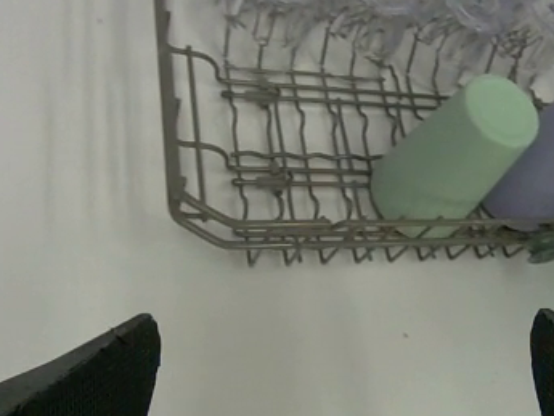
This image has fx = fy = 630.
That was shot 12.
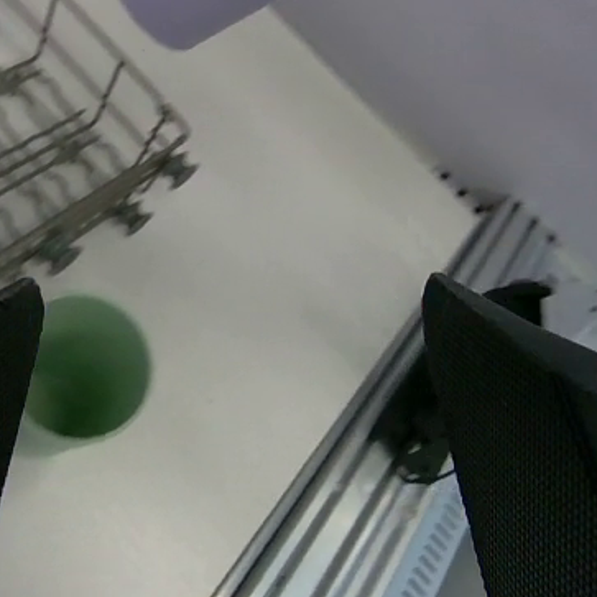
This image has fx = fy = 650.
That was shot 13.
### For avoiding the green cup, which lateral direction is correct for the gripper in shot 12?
left

